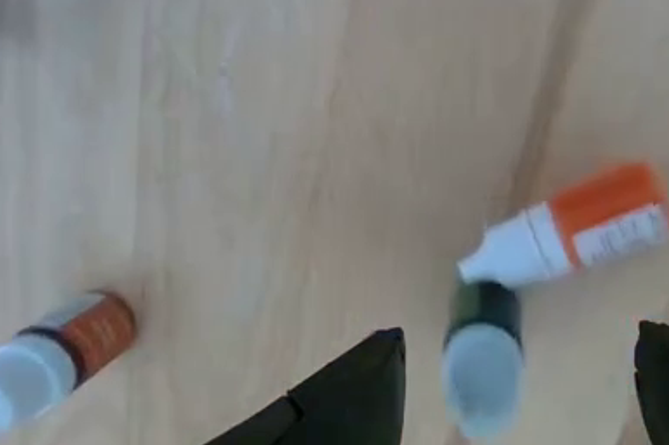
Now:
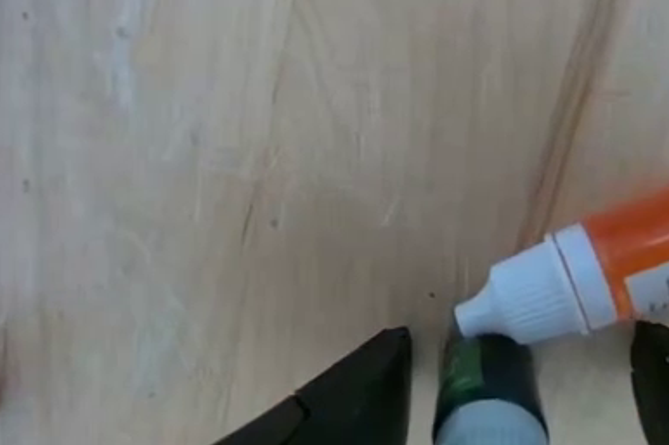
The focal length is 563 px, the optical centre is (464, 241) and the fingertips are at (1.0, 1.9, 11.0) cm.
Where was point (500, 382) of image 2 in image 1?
[492, 315]
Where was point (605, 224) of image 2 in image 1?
[561, 202]
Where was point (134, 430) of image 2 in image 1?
[233, 351]
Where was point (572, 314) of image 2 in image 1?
[540, 268]
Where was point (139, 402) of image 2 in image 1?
[237, 331]
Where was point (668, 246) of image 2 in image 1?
[603, 217]
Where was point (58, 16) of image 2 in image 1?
[180, 61]
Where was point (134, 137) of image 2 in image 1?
[233, 141]
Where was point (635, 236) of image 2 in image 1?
[580, 210]
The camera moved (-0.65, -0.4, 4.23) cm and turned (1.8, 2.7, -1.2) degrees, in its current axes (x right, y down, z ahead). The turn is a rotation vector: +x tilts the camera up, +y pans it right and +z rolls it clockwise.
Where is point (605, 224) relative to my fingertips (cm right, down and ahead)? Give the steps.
In image 1: (561, 202)
Lens distortion: small
With the camera's turn undone = (561, 202) rotated by (-1.8, -2.7, 1.2) degrees = (534, 222)
Disparity in x = 534 - 605 = -71 px
Pixels from centre = 534 - 464 = 70 px
Depth = (focal length * move right - pixels from centre * move ahead) / disparity = (563 * (-0.65) - 70 * 4.23) / (-71) = (-365.95 - 296.1) / (-71) = -662.05 / (-71) = 9.3 cm
Right of the camera = (x - centre x) * depth / focal length = (605 - 464) * 9.3 / 563 = 2.3 cm
Down from the camera = (y - centre y) * depth / focal length = (224 - 241) * 9.3 / 563 = -0.3 cm
From the fingertips = (right, down, depth) - fingertips = (2.3, -0.3, 9.3) - (1.0, 1.9, 11.0) = (1.3, -2.2, -1.7) cm
Would the fingertips close on that exact spot? no
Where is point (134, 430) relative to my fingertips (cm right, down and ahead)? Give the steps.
In image 1: (233, 351)
Lens distortion: small
With the camera's turn undone = (233, 351) rotated by (-1.8, -2.7, 1.2) degrees = (197, 367)
Disparity in x = 197 - 134 = 63 px
Pixels from centre = 197 - 464 = -267 px
Depth = (focal length * move right - pixels from centre * move ahead) / disparity = (563 * (-0.65) - (-267) * 4.23) / 63 = (-365.95 - (-1129.41)) / 63 = 763.46 / 63 = 12.1 cm
Right of the camera = (x - centre x) * depth / focal length = (134 - 464) * 12.1 / 563 = -7.1 cm
Down from the camera = (y - centre y) * depth / focal length = (430 - 241) * 12.1 / 563 = 4.1 cm
From the fingertips = (right, down, depth) - fingertips = (-7.1, 4.1, 12.1) - (1.0, 1.9, 11.0) = (-8.1, 2.2, 1.1) cm
Would the fingertips close on that exact spot? no
